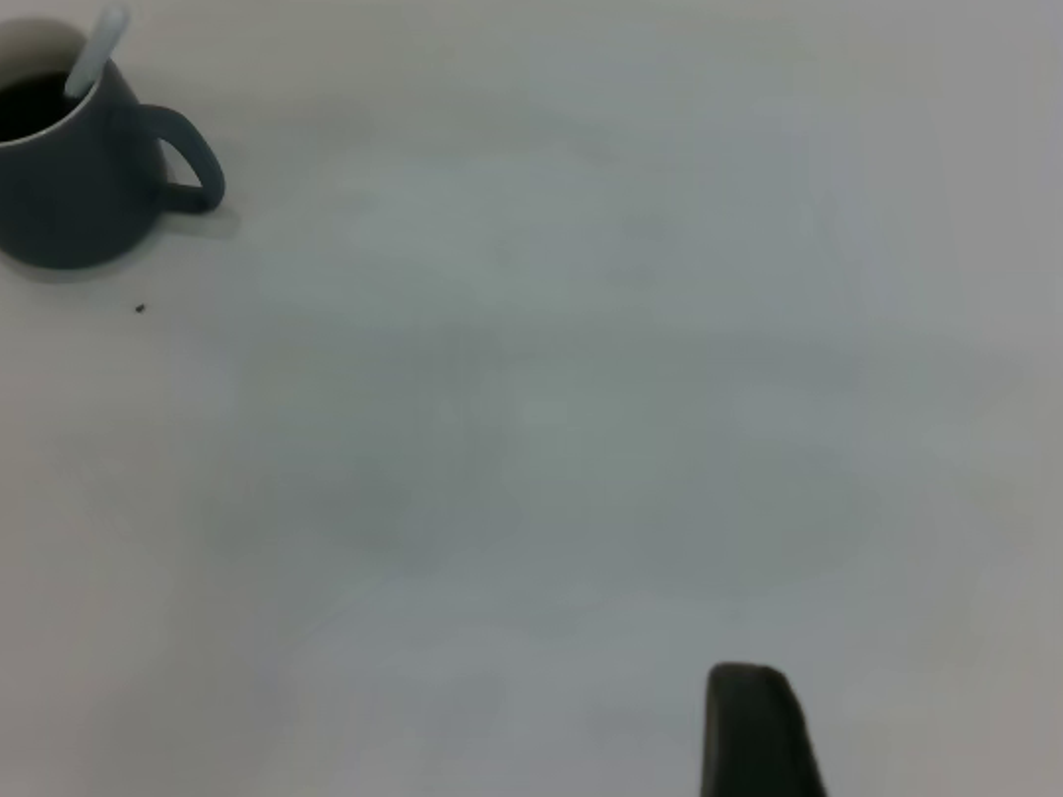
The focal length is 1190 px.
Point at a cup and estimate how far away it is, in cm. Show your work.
Location: (67, 182)
Endpoints: (7, 20), (122, 250)
Size in pixels = √((122 − 7)² + (250 − 20)²) = 257 px
Real size ≈ 11.8 cm
Distance = focal length × real size ÷ size in pixels = 1190 × 11.8 ÷ 257 = 54.6 cm
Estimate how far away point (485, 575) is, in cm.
49.9
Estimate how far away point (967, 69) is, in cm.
64.4
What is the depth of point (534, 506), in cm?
51.5
